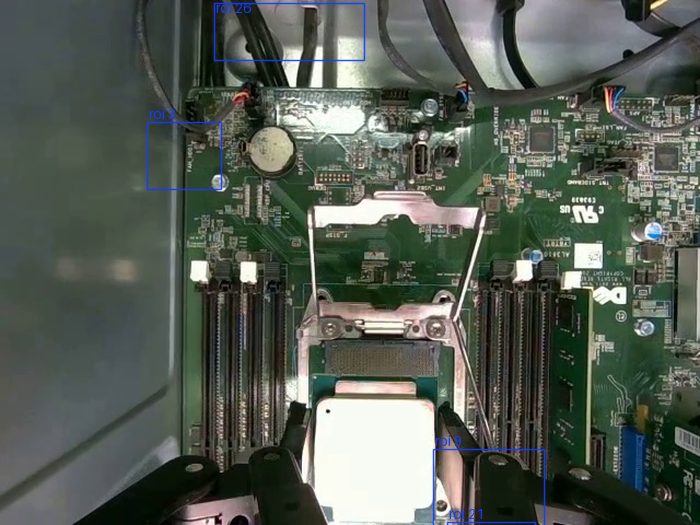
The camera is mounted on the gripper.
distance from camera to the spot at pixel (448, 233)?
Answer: I'd say 19.7 centimetres.
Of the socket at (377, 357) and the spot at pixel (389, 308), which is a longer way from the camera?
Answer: Farther: the spot at pixel (389, 308)
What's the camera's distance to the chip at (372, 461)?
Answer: 14.5 centimetres or so.
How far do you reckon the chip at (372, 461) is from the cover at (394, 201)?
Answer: Around 8.7 centimetres.
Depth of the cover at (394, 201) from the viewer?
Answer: I'd say 14.6 centimetres.
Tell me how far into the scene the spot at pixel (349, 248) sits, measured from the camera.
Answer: Maybe 19.7 centimetres.
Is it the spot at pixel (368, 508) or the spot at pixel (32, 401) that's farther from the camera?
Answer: That would be the spot at pixel (368, 508).
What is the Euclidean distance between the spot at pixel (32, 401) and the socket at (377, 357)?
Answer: Roughly 9.9 centimetres in a straight line.
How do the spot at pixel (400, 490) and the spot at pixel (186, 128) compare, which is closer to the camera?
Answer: The spot at pixel (400, 490), I think.
